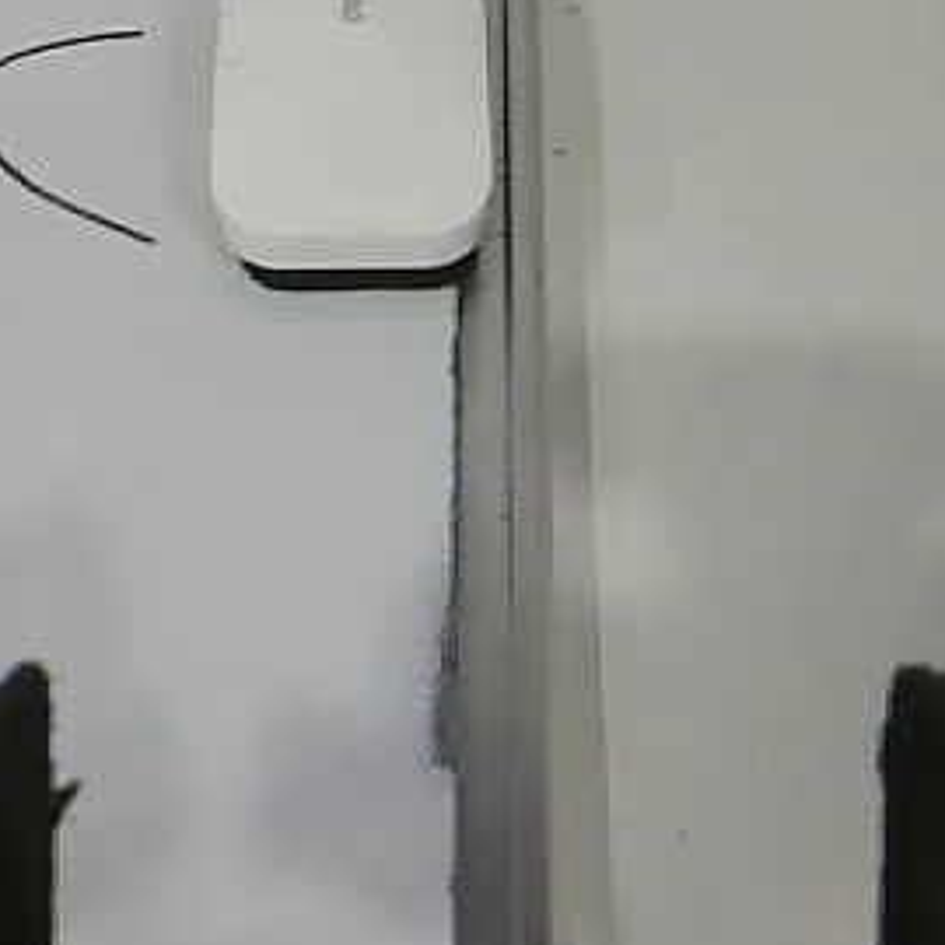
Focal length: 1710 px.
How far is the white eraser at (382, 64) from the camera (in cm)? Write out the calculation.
Actual size ≈ 5.9 cm
Edge pixels: (218, 64), (484, 64)
Apparent size = 484 − 218 = 266 px
Depth = focal length × actual size ÷ apparent size = 1710 × 5.9 ÷ 266 = 37.9 cm
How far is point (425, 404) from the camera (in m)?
0.368
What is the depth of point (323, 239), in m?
0.363
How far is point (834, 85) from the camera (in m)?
0.443
